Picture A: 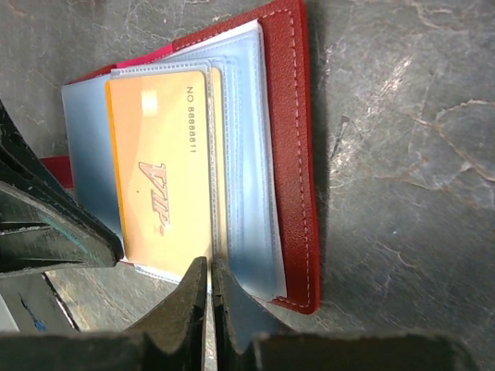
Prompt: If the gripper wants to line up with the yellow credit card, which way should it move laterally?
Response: left

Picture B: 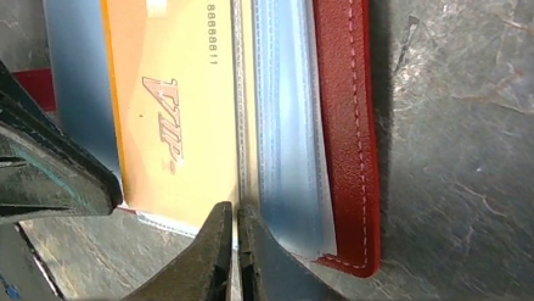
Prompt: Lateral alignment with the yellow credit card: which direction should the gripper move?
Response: left

